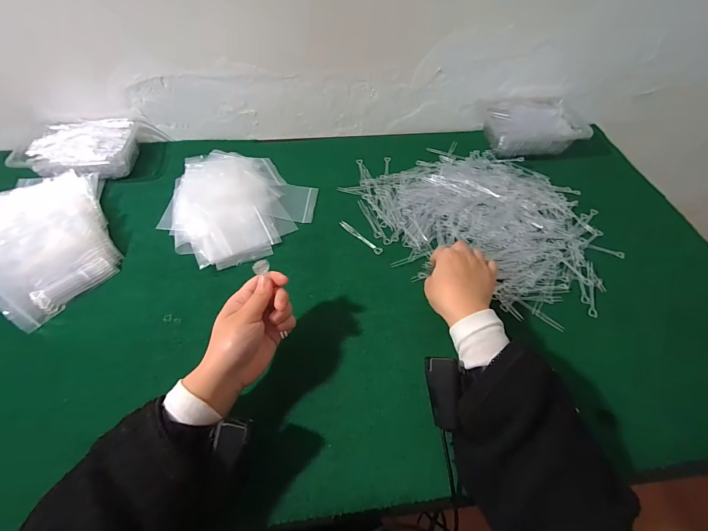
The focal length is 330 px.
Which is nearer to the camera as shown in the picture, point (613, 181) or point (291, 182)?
point (291, 182)

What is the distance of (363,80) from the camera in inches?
23.26

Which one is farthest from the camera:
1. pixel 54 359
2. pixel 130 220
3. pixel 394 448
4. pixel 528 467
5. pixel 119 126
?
pixel 119 126

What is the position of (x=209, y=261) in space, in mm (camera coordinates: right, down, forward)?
(-201, -5, 461)

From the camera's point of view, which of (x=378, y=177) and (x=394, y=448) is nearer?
(x=394, y=448)

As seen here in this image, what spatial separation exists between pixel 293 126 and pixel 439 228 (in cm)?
35.7

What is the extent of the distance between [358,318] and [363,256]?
10.3 centimetres

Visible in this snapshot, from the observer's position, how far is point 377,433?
1.151ft

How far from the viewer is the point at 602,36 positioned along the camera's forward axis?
1.879 ft

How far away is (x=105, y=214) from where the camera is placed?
1.684 ft

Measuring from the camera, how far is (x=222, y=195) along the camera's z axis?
0.518 m

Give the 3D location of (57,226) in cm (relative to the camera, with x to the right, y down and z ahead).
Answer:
(-39.7, -5.3, 44.3)

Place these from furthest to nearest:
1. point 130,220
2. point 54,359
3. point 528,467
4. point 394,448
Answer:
point 130,220 > point 54,359 > point 394,448 > point 528,467

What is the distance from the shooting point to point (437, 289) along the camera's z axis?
0.387 meters

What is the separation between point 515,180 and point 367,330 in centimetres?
38.0

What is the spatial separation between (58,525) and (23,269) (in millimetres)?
317

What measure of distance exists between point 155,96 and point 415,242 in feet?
1.682

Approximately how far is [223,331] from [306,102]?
0.472m

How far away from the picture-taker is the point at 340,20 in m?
0.532

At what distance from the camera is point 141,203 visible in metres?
0.542

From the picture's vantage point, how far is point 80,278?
0.441m

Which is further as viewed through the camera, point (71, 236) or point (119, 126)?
point (119, 126)

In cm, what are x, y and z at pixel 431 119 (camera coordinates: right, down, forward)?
(15.6, -29.1, 66.1)
